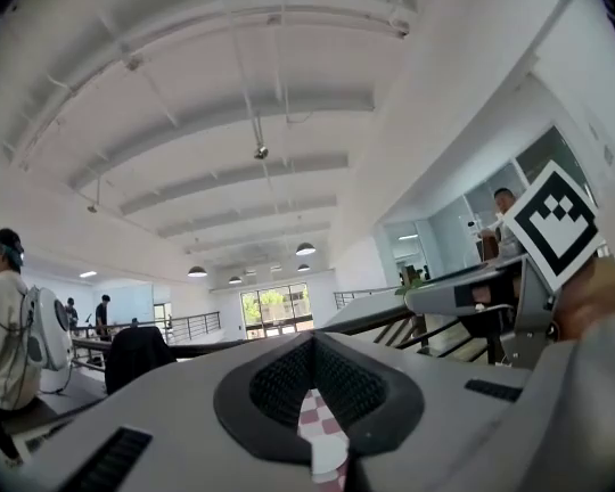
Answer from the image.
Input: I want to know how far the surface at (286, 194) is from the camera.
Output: 449.1 cm
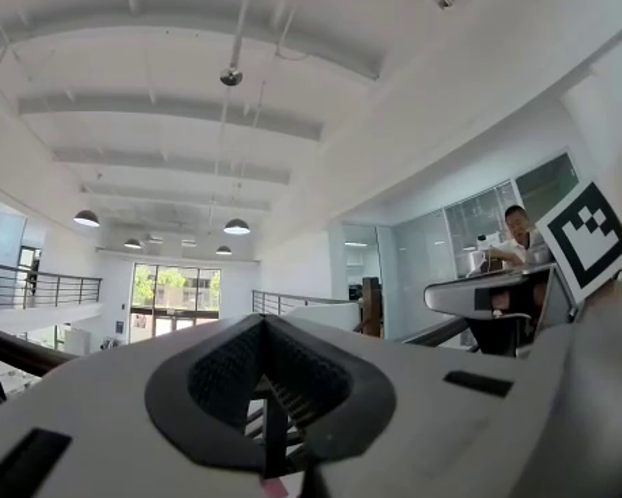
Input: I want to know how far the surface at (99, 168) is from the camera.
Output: 291.0 cm
